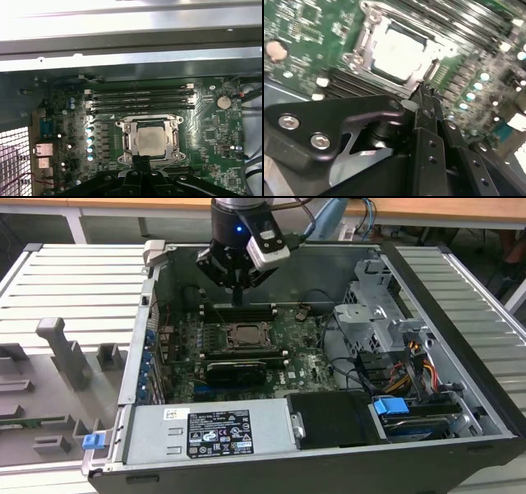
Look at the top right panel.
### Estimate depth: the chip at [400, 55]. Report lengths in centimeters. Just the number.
22.4

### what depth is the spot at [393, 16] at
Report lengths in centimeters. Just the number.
21.2

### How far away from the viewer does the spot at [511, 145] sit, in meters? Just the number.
0.246

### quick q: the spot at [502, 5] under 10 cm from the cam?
No.

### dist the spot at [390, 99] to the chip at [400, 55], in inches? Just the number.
4.7

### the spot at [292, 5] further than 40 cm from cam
No.

